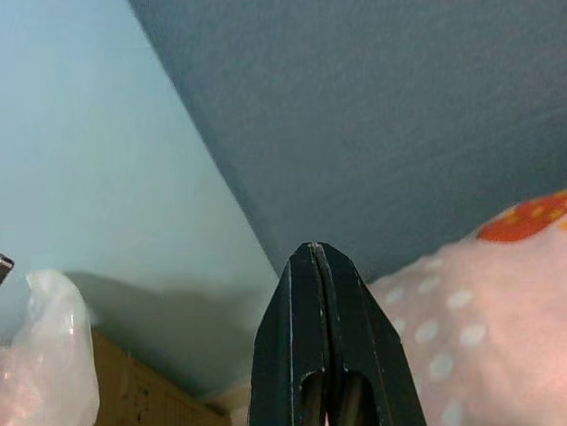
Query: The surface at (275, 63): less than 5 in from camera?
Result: Nope.
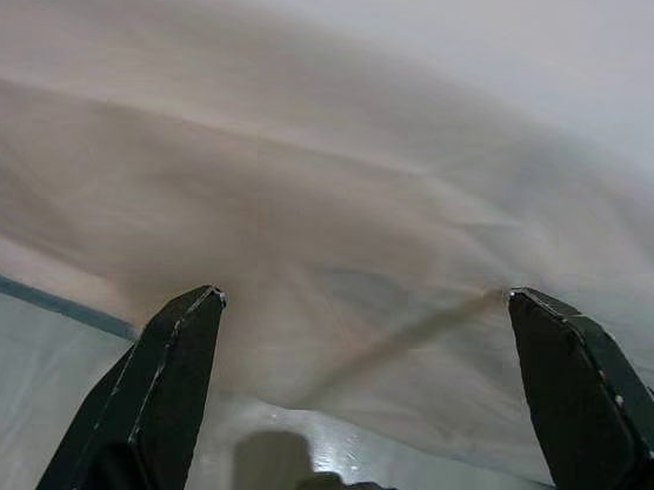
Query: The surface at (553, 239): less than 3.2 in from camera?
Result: Nope.
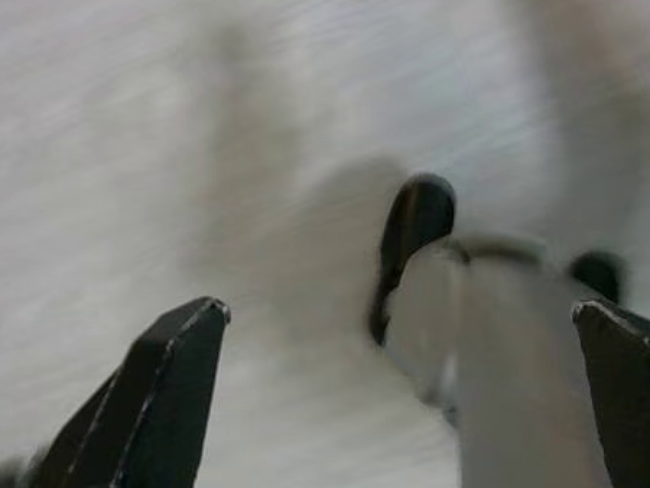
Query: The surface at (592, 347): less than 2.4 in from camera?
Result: Nope.
